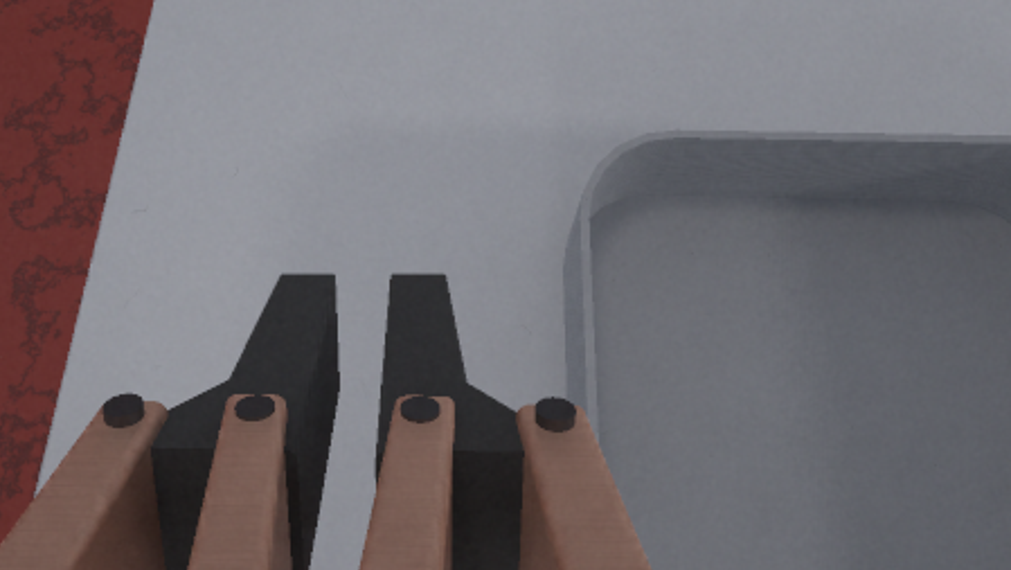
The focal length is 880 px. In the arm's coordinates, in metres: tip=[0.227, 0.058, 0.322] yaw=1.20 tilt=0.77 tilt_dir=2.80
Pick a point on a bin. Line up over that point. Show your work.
Bin: at (861, 413)
Going straight down, the gripper lands at: (420, 488)
Error right in the image ≈ 0.187 m
Error up in the image ≈ 0.031 m
Image right, in the arm's axes = (cos(yaw), sin(yaw)) = (cos(1.20), sin(1.20)) = (0.362, 0.932)
Image up, in the arm's axes = (-sin(yaw), cos(yaw)) = (-0.932, 0.362)
Move = error right × image right + error up × image up = 0.187 × (0.362, 0.932) + 0.031 × (-0.932, 0.362) = (0.039, 0.186) m
Target = tip + move = (0.227, 0.058) + (0.039, 0.186) = (0.266, 0.244) m
Distance to move = √(0.039² + 0.186²) = 0.190 m
Lined up before moving (within 0.02 m)? 0.190 ≥ 0.02, so no
